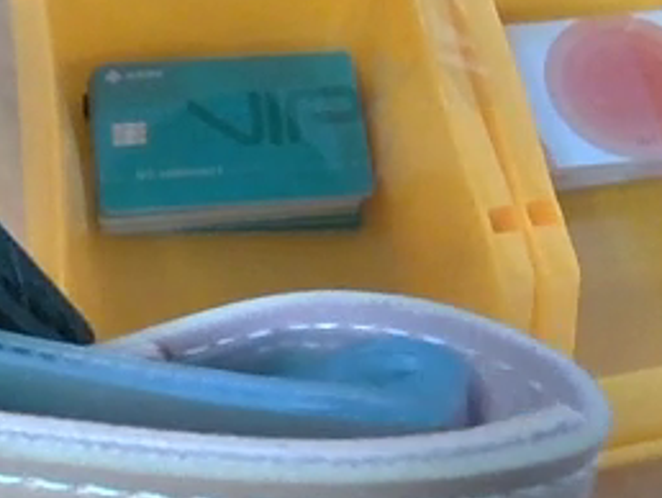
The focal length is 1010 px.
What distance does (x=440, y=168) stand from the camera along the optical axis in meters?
0.28

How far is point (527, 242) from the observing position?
257 millimetres

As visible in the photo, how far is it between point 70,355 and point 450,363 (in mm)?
28

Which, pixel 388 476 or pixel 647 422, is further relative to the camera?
pixel 647 422

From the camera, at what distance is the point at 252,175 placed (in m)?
0.32

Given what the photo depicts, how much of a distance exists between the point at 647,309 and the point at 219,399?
0.950 ft

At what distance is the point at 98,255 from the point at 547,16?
0.17m

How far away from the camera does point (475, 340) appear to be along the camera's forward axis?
7.8 cm

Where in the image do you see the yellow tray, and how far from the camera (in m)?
[481,119], 0.269 m

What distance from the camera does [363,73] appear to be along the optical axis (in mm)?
336

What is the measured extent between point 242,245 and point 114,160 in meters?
0.05

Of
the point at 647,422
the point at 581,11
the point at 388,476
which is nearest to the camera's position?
the point at 388,476

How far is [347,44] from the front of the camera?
0.34m

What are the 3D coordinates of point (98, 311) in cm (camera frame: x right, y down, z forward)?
(-7.2, 2.0, 30.9)

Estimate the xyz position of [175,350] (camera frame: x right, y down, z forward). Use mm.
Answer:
(-13, 8, 81)

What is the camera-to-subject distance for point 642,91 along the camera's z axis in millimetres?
346

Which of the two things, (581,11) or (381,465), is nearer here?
(381,465)

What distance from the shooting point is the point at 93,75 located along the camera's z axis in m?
0.32
